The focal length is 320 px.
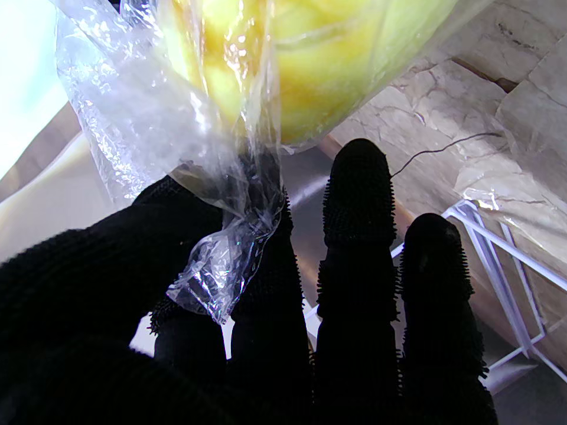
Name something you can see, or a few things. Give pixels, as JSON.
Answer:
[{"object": "bun", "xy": [321, 65]}]

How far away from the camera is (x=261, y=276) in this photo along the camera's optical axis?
0.117m

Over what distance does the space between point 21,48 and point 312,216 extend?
99.0 centimetres

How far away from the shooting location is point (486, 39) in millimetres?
137

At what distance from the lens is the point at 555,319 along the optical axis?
291mm

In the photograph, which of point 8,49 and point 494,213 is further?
point 8,49

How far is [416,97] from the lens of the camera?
0.218 meters

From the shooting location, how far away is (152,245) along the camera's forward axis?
71 mm

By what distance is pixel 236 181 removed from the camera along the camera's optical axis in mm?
102

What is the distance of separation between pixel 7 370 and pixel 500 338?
51.4 centimetres

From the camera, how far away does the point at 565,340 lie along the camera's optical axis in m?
0.305

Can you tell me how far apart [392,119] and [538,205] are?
5.47 inches

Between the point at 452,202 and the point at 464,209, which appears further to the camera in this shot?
the point at 452,202

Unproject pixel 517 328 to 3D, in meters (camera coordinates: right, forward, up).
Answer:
(0.236, 0.320, -0.117)

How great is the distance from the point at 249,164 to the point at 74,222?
873 mm

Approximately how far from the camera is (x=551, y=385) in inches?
14.99

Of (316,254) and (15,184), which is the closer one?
(316,254)

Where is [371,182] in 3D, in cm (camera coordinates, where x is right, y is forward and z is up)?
(2.7, 10.1, 0.9)
